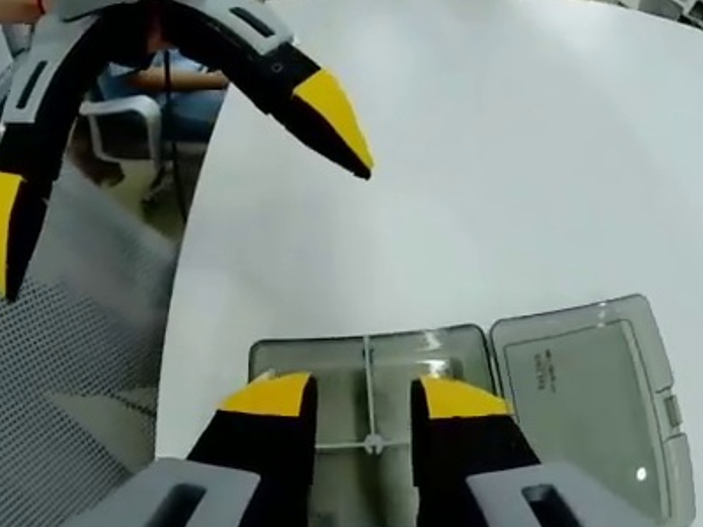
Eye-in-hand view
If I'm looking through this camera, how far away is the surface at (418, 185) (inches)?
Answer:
10.9 inches
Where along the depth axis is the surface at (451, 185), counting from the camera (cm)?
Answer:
27.6 centimeters
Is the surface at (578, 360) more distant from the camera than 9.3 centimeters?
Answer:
Yes
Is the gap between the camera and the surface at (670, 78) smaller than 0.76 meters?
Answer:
Yes
